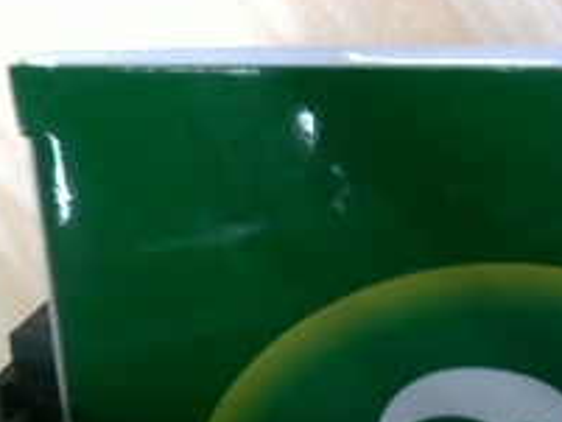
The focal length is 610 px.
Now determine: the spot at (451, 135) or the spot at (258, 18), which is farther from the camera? spot at (258, 18)
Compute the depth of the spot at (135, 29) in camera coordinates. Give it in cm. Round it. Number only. 16
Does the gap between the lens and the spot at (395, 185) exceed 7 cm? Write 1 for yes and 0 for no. 0
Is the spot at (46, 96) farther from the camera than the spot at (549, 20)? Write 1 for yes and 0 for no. 0
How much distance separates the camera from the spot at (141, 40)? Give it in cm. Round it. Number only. 16
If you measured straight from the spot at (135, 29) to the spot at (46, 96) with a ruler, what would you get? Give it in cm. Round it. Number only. 12
